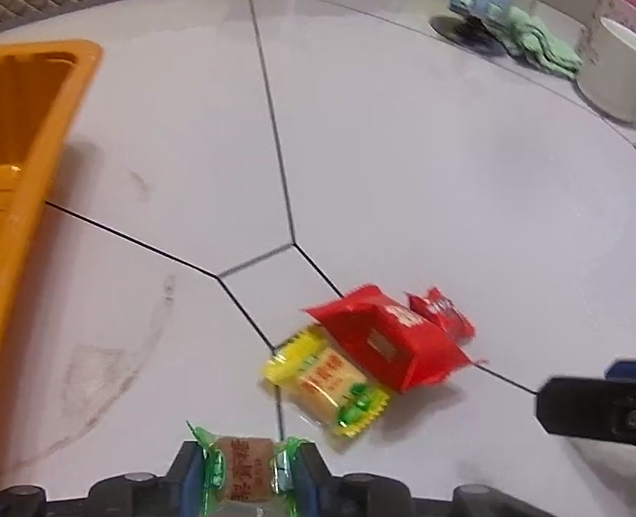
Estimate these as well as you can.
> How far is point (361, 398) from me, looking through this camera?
It's about 19.9cm away.
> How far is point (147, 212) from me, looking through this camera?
It's about 26.0cm away.
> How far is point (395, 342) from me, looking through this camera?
It's about 19.9cm away.
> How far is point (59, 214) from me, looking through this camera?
It's about 24.8cm away.
